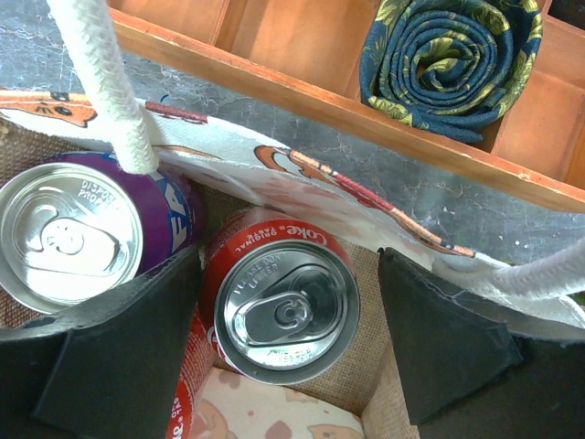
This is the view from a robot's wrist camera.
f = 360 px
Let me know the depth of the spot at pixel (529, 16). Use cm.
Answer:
About 18.2 cm.
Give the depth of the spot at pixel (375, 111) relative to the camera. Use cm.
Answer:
Estimated at 19.3 cm.
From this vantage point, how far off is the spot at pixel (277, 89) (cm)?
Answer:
Around 20.0 cm.
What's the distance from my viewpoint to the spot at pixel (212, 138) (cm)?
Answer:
10.2 cm.
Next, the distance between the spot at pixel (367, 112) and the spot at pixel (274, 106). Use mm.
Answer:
Around 71 mm, point to point.
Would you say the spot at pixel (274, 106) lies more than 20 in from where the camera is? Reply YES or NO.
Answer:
NO.
